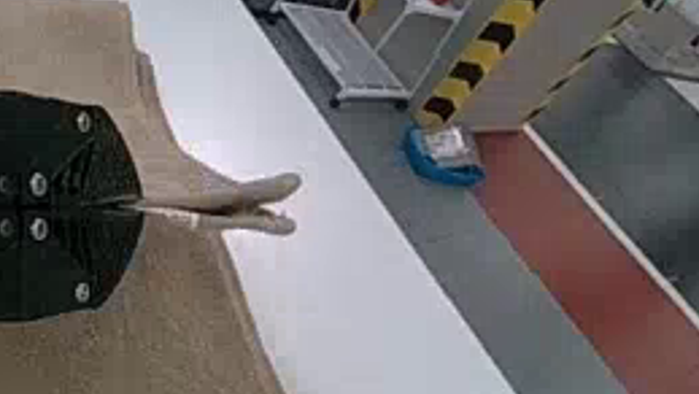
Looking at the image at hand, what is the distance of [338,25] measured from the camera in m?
2.590

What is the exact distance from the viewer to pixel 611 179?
3.338 metres

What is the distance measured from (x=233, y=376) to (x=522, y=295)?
186.5 centimetres

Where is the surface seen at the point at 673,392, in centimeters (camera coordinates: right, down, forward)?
(118.8, 71.9, 215.3)

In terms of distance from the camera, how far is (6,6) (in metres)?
0.411

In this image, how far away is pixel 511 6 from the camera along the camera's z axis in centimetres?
216.9

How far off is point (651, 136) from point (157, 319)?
185.63 inches

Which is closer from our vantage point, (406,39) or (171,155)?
(171,155)

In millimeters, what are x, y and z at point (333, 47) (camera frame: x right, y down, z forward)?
(-68, -613, 2408)

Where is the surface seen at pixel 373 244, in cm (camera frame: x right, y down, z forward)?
(2.0, 4.0, 49.7)

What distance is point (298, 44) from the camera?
96.05 inches

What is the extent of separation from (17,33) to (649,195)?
145.06 inches

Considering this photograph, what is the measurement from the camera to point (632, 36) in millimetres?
6387

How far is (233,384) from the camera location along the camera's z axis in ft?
1.087

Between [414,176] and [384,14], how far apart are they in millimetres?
812

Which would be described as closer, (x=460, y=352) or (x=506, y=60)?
(x=460, y=352)

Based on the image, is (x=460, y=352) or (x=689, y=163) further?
(x=689, y=163)

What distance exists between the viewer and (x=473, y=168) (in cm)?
232.3

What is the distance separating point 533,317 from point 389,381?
172.2cm

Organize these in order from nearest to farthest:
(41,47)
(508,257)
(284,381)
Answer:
(284,381)
(41,47)
(508,257)

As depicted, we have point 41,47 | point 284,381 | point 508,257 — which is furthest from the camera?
point 508,257

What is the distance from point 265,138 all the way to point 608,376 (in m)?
1.882

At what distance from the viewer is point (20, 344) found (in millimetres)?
284
